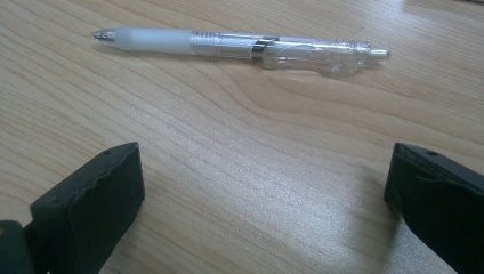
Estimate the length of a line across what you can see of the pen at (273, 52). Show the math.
True size ≈ 14.6 cm
Edge pixels: (93, 38), (381, 61)
Size in the image = sqrt((381 - 93)^2 + (61 - 38)^2) = 289 px
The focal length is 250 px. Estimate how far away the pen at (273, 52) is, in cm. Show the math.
Distance from the camera = focal length * true size / size in the image = 250 * 14.6 / 289 = 12.6 cm
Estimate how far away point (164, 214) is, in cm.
9.4
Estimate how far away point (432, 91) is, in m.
0.119
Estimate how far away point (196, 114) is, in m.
0.114
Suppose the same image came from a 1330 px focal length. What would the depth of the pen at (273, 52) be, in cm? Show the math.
Distance from the camera = focal length * true size / size in the image = 1330 * 14.6 / 289 = 67.2 cm
